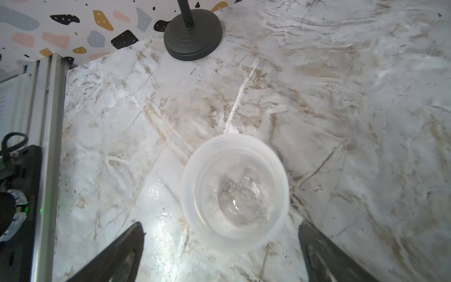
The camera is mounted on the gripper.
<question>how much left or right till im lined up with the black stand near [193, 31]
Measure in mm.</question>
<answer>left by 56</answer>
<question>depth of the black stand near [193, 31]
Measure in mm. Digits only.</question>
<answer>292</answer>
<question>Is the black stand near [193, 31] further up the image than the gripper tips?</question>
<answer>yes</answer>
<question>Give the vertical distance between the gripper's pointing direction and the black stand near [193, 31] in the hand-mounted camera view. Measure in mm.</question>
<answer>up by 125</answer>
